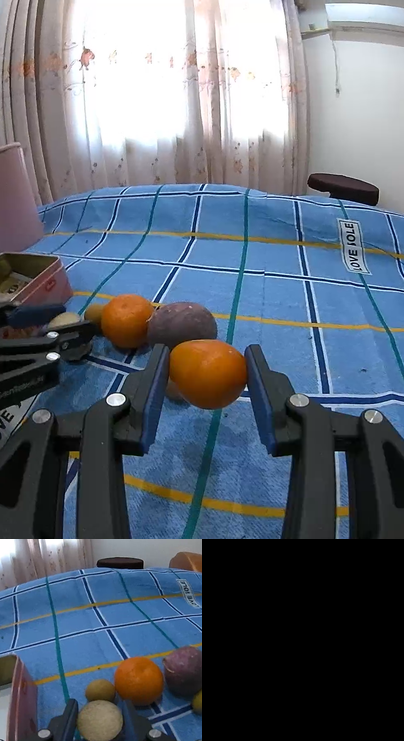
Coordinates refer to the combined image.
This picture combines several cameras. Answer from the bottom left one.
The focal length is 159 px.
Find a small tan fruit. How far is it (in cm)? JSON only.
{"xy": [100, 690], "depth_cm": 13.9}
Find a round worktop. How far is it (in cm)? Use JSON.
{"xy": [130, 621], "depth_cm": 25.3}
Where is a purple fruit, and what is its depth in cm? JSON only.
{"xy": [186, 670], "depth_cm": 12.7}
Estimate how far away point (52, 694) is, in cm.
16.3
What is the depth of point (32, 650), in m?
0.22
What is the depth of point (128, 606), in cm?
29.0
